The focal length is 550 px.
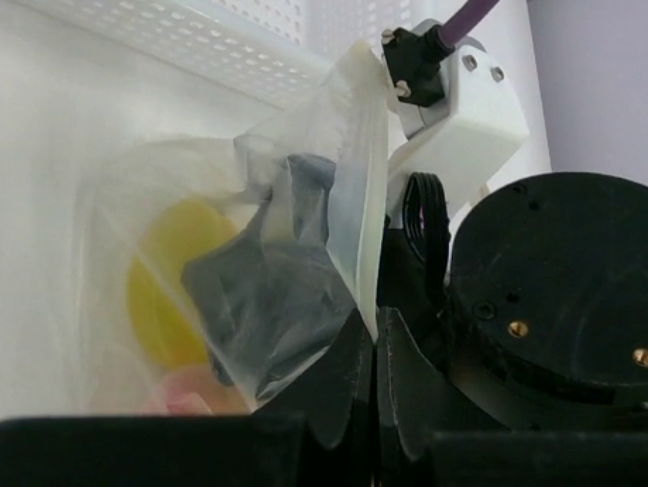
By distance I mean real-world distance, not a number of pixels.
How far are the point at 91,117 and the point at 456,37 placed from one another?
0.759ft

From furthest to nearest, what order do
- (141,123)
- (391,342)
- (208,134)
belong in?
(208,134), (141,123), (391,342)

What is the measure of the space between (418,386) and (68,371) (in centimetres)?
24.7

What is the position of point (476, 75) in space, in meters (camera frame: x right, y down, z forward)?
(0.052, -0.057, 0.184)

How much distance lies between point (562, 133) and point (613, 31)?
0.147 metres

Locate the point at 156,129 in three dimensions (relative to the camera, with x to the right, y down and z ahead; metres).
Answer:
(-0.103, -0.071, 0.351)

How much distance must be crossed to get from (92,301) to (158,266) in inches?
1.50

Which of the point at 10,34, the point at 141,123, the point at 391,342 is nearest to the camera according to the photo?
the point at 391,342

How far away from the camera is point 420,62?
180 millimetres

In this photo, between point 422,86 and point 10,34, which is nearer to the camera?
point 422,86

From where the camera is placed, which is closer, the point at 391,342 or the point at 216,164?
the point at 391,342

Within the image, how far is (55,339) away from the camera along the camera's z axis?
28.7cm

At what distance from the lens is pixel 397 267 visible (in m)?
0.185

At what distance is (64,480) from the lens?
33 mm

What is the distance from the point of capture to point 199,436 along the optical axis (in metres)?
0.034

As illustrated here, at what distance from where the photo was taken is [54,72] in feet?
1.044

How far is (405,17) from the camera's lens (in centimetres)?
40.3

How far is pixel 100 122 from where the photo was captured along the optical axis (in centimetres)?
32.9

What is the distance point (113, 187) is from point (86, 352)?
9.3 centimetres

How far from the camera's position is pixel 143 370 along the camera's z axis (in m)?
0.307

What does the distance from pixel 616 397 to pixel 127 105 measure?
317 mm

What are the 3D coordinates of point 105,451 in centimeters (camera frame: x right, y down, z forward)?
(-1.3, 1.3, 3.4)

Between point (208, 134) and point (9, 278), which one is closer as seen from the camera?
point (9, 278)
